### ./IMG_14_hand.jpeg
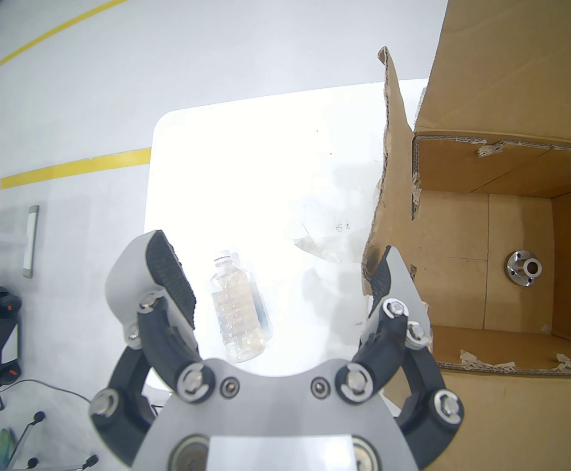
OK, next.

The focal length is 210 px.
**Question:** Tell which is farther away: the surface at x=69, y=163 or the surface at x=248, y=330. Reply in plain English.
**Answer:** the surface at x=69, y=163

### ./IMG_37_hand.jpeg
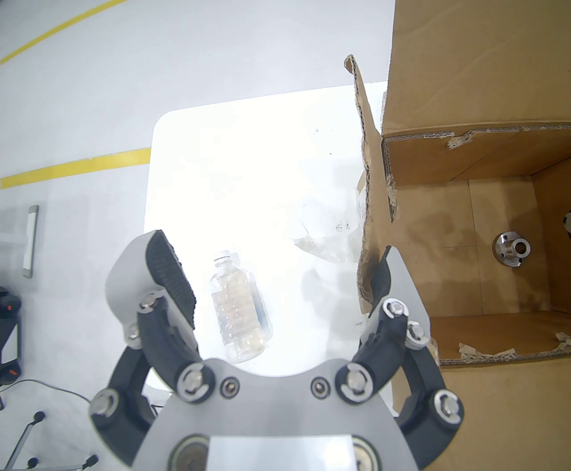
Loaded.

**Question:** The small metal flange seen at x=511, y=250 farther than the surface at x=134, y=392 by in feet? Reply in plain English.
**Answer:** The small metal flange seen at x=511, y=250 is 0.8 feet farther back.

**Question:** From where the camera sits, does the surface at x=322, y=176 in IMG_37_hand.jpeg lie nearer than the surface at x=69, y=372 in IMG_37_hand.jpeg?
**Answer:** Yep

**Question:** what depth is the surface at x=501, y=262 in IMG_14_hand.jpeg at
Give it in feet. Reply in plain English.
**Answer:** It's 1.1 feet away.

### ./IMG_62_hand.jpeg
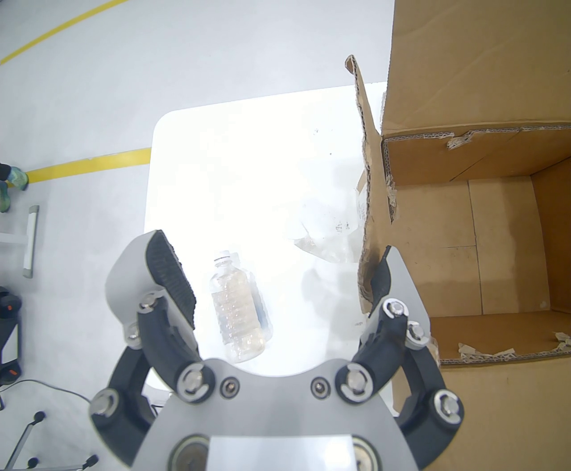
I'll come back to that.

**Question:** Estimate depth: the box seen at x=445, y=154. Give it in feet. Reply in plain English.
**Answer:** 0.8 feet or so.

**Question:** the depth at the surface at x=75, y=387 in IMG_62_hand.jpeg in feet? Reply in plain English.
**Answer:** 3.7 feet, roughly.

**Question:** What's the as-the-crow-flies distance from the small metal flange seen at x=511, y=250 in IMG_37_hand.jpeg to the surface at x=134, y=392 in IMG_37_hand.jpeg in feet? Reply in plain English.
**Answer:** About 1.6 feet, straight-line.

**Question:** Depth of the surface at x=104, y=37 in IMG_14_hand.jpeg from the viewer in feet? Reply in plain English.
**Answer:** 4.6 feet.

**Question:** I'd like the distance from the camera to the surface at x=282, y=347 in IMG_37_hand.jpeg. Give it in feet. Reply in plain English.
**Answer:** 1.2 feet.

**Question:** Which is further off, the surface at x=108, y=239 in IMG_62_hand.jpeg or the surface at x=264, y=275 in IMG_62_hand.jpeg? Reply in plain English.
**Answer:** The surface at x=108, y=239 in IMG_62_hand.jpeg, I'd say.

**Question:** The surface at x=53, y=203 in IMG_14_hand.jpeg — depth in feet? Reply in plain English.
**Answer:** Somewhere near 4.3 feet.

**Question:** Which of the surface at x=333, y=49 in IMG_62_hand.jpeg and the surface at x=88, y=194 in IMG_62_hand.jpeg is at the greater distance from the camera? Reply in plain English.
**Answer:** It would be the surface at x=88, y=194 in IMG_62_hand.jpeg.

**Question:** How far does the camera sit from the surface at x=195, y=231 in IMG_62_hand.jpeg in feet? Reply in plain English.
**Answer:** I'd estimate 1.4 feet.

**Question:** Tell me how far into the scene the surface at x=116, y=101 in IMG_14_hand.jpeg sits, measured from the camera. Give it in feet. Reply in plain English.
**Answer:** Its depth is about 4.3 feet.

